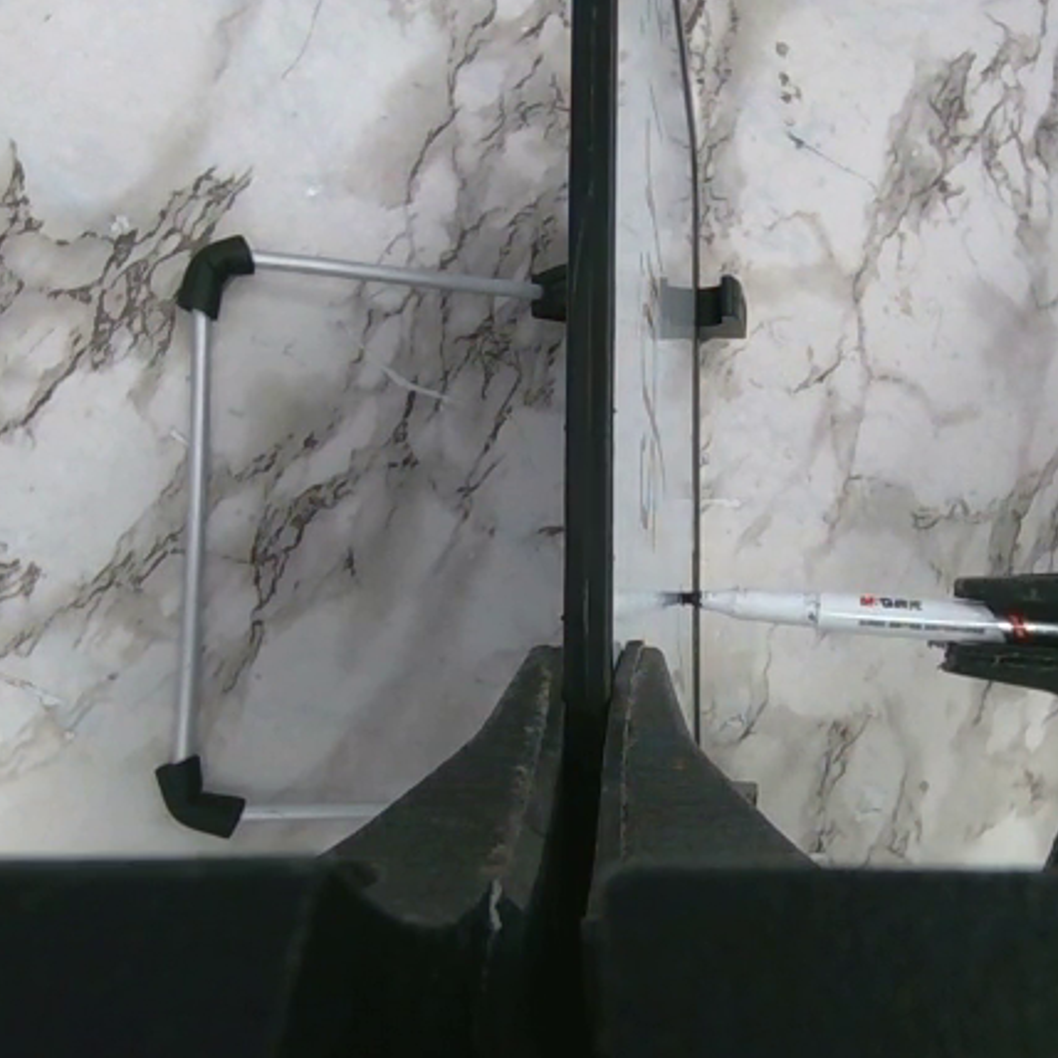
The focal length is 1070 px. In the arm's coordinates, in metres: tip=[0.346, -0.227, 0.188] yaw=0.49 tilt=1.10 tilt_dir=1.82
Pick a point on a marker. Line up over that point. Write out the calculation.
Marker: at (940, 621)
Spot straight below the gripper: (353, 695)
Error right in the image ≈ 0.118 m
Error up in the image ≈ 0.017 m
Image right, in the arm's axes = (cos(yaw), sin(yaw)) = (cos(0.49), sin(0.49)) = (0.882, 0.471)
Image up, in the arm's axes = (-sin(yaw), cos(yaw)) = (-0.471, 0.882)
Move = error right × image right + error up × image up = 0.118 × (0.882, 0.471) + 0.017 × (-0.471, 0.882) = (0.096, 0.071) m
Goal = tip + move = (0.346, -0.227) + (0.096, 0.071) = (0.442, -0.156) m
Distance to move = √(0.096² + 0.071²) = 0.119 m
Lined up before moving (within 0.02 m)? 0.119 ≥ 0.02, so no
